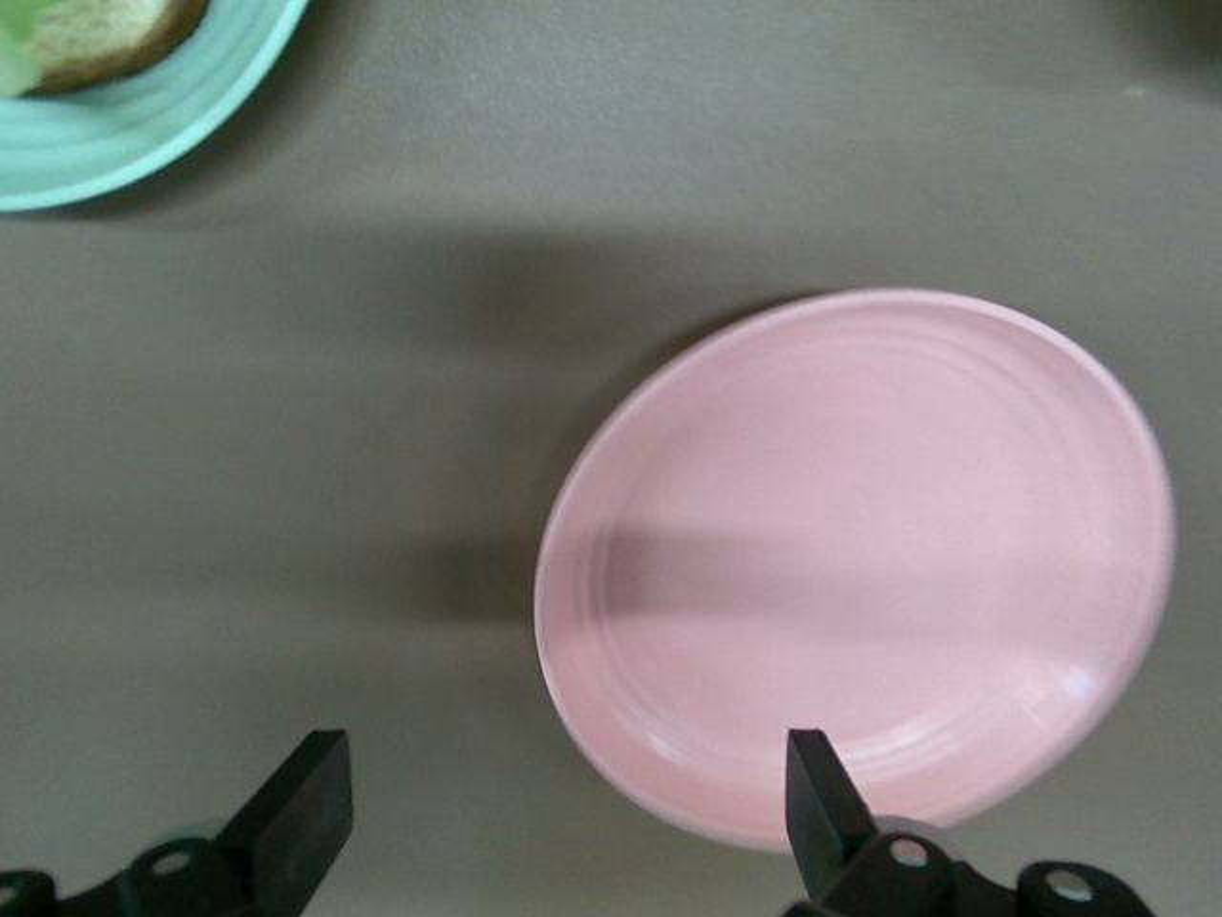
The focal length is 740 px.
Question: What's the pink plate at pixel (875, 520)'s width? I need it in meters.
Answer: 0.198m.

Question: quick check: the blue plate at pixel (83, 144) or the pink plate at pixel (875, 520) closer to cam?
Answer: The blue plate.

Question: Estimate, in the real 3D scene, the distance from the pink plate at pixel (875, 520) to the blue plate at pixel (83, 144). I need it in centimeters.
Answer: 24.6cm.

